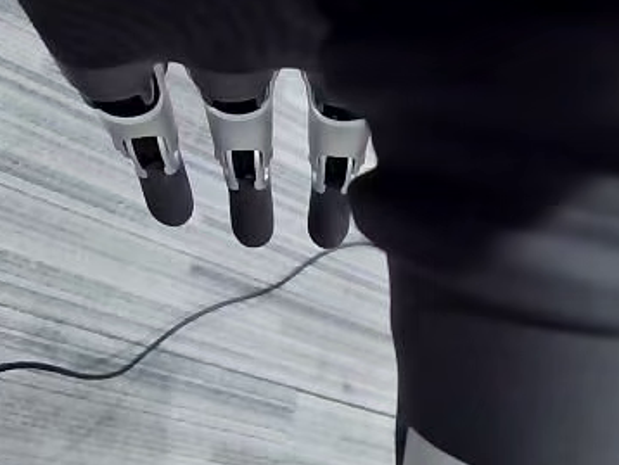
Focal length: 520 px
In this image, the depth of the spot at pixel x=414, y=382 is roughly 0.067 metres.
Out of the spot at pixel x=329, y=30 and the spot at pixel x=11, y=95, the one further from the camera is the spot at pixel x=11, y=95.
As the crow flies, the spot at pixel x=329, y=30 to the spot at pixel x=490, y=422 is 0.052 metres.
